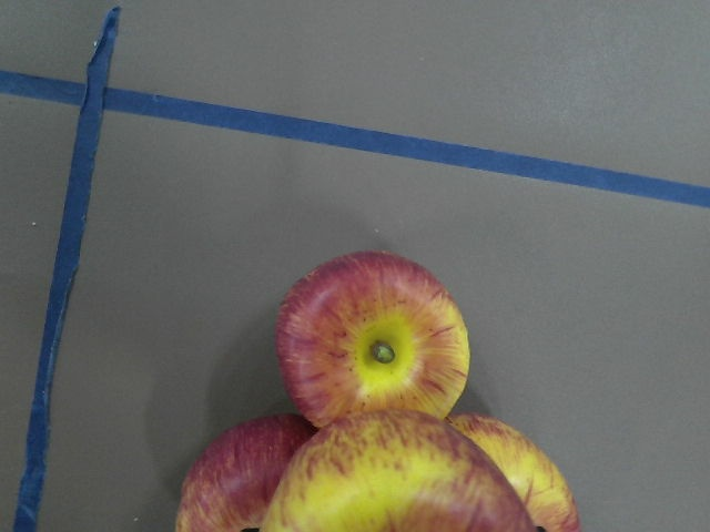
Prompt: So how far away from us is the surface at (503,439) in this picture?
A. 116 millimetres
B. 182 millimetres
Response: B

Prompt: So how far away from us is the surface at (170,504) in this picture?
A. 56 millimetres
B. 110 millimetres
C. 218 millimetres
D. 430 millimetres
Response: C

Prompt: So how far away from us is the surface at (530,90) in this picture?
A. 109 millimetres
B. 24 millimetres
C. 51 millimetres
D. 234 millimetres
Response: D

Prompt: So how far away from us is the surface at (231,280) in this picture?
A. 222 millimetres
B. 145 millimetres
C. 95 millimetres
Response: A

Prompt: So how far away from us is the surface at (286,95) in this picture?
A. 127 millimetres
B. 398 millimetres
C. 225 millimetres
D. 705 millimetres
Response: C

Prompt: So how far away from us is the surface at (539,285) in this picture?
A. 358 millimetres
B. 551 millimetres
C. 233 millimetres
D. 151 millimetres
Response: C

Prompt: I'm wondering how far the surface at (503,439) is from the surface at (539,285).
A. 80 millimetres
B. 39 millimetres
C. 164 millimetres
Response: A

